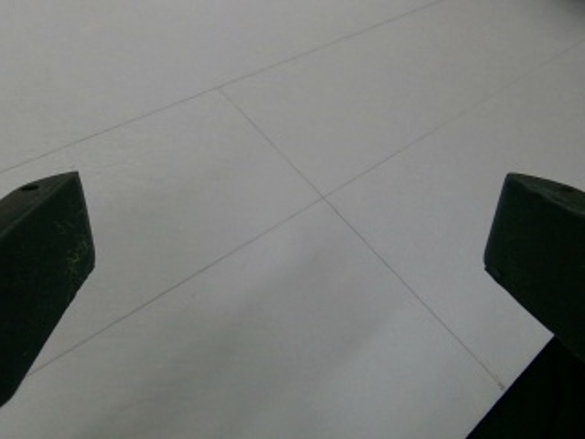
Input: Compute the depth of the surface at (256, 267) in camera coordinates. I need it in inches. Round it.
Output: 7
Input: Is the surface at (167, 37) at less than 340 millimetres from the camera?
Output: Yes
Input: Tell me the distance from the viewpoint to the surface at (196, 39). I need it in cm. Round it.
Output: 25
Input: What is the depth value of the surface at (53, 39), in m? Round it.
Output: 0.23
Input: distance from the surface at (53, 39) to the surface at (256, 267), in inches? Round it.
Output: 7
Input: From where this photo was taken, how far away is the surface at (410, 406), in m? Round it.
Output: 0.15
